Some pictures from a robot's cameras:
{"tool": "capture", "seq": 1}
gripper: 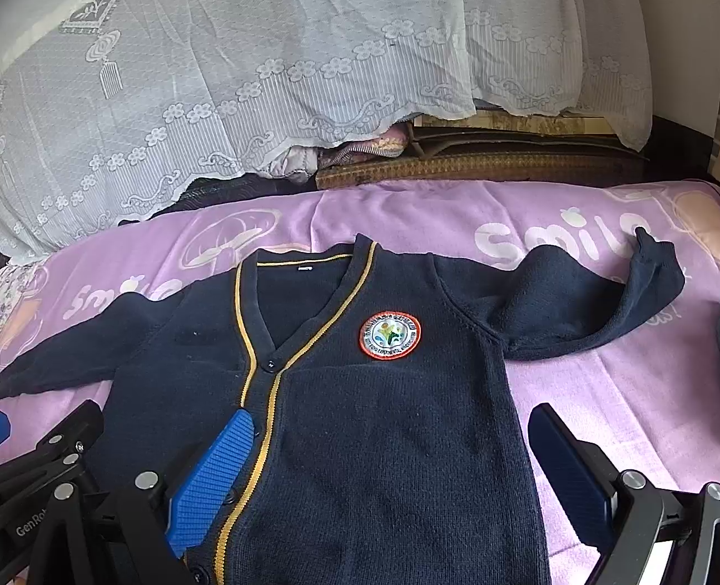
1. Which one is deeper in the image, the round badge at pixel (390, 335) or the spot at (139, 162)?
the spot at (139, 162)
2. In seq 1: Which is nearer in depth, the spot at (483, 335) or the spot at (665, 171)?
the spot at (483, 335)
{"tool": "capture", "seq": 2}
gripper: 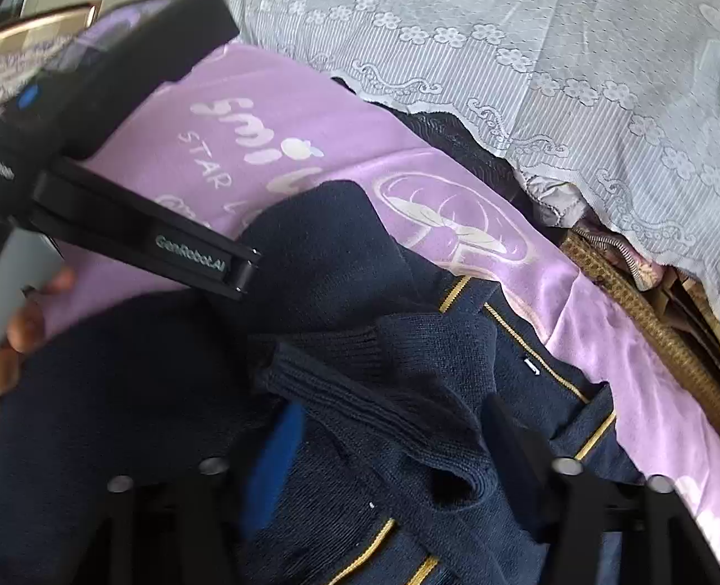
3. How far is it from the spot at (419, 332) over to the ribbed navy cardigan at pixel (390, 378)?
2.5 cm
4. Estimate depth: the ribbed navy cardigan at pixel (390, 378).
12.9 cm
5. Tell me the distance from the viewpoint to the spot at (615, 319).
29.4 cm
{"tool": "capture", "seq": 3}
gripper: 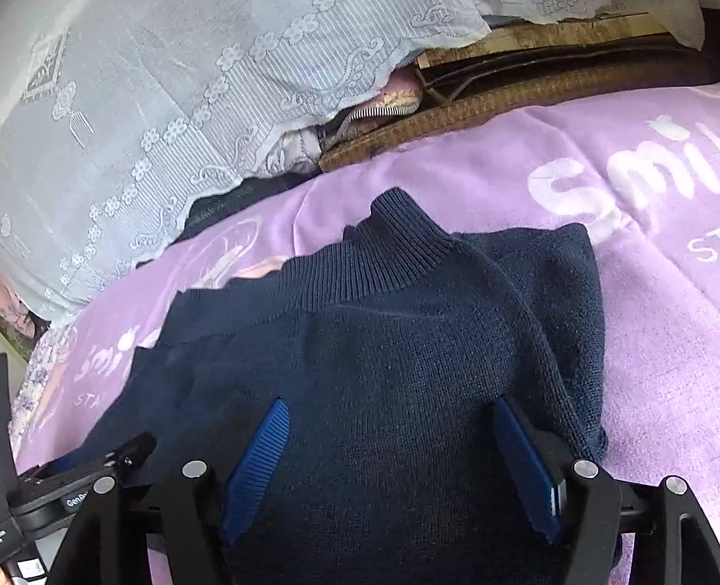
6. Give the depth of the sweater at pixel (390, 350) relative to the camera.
15.6 cm
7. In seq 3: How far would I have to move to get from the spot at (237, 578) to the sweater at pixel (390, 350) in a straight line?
12.9 cm
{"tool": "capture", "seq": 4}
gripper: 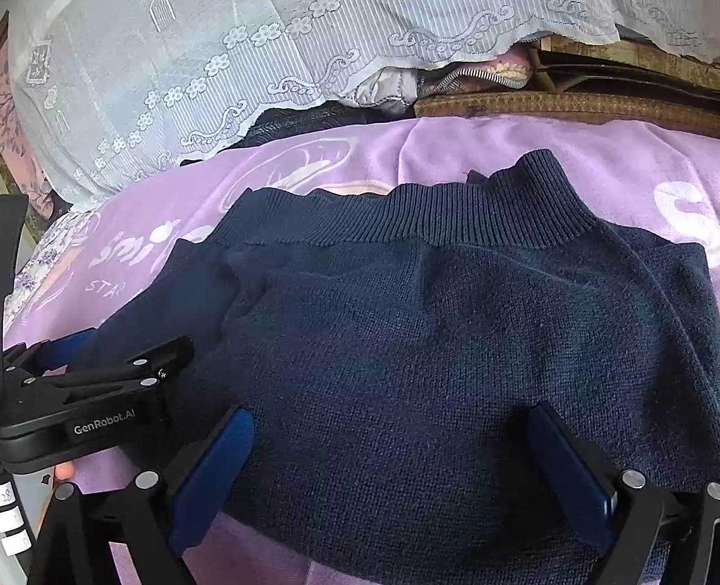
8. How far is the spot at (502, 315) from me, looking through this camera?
13.4 cm
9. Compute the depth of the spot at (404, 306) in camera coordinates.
15.4 cm
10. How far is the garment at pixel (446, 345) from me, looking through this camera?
13.3 cm
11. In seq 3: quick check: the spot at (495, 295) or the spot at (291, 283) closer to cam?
the spot at (495, 295)
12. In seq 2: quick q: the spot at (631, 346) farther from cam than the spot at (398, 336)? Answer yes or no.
yes
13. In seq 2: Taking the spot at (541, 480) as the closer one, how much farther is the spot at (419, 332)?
8.2 cm
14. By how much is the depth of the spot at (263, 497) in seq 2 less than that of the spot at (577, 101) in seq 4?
27.3 cm
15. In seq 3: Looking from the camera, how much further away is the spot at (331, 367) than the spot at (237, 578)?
6.6 cm
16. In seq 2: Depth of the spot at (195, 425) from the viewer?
12.2 cm
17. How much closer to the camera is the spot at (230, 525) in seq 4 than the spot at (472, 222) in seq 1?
26.9 cm
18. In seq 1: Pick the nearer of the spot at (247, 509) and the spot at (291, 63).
the spot at (247, 509)
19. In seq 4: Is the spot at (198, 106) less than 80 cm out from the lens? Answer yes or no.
yes
